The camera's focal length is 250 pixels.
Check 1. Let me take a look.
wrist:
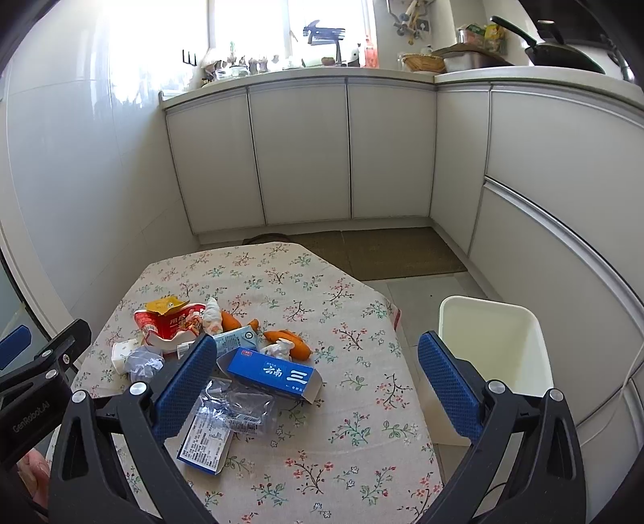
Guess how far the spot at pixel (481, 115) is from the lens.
557 mm
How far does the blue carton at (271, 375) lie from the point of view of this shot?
267 mm
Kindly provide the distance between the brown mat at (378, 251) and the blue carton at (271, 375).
854 mm
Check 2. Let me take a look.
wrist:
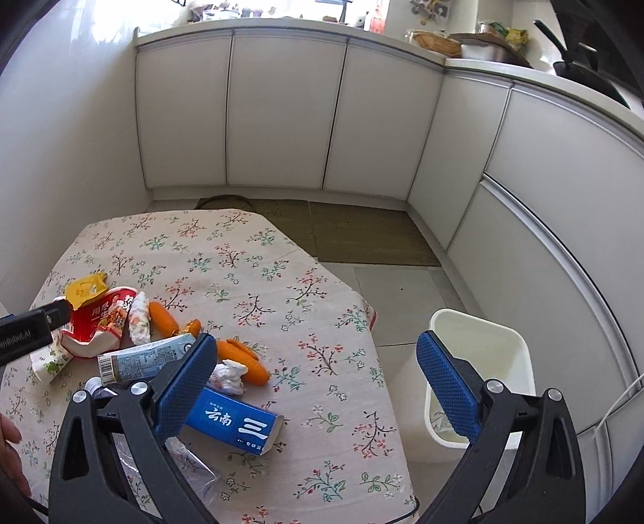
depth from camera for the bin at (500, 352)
350 mm
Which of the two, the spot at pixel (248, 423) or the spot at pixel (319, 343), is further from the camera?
the spot at pixel (319, 343)
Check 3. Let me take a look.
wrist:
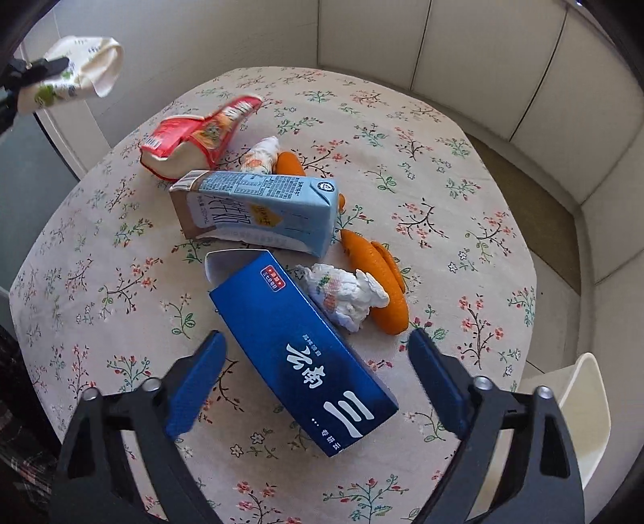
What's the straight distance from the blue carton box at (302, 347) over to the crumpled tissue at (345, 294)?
46 mm
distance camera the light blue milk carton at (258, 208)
154 mm
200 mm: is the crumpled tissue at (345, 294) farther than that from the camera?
nope
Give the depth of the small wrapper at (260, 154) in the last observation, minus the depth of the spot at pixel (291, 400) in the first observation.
-97 mm
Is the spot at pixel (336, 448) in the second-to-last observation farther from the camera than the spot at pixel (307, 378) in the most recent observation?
yep
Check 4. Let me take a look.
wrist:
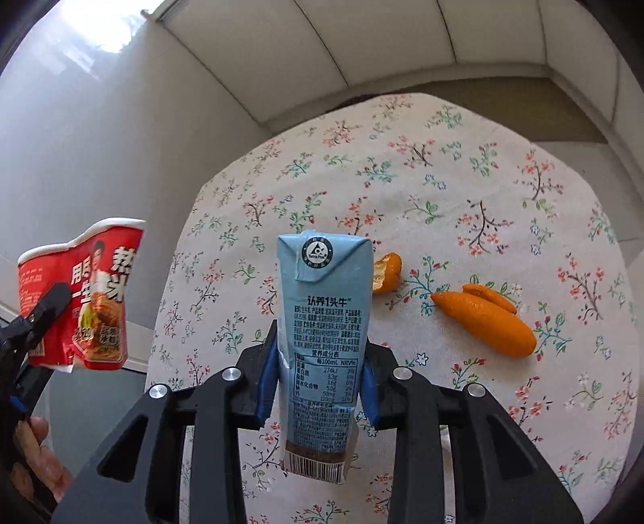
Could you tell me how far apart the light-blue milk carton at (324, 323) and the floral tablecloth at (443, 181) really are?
193 mm
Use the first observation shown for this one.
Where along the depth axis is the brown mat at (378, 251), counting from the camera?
1038 mm
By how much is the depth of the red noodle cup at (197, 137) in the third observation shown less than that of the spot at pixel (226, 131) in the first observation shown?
696 mm
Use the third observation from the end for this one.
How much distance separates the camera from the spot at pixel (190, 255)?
360 mm
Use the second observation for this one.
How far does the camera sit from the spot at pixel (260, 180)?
943 mm
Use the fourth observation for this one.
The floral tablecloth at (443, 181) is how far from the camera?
202 mm
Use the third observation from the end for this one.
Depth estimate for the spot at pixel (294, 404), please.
232 mm
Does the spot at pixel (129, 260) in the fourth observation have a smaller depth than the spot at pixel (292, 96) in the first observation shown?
yep
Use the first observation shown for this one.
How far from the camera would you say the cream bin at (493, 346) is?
415 mm
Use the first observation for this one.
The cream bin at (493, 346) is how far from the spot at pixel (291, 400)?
431 mm
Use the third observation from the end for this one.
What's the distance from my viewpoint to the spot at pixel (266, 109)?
743 mm
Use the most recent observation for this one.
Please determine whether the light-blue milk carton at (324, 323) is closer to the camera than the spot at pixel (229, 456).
nope
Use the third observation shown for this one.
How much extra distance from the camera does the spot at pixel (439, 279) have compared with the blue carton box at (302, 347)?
75 mm
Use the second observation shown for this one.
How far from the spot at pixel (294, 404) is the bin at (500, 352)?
386 mm
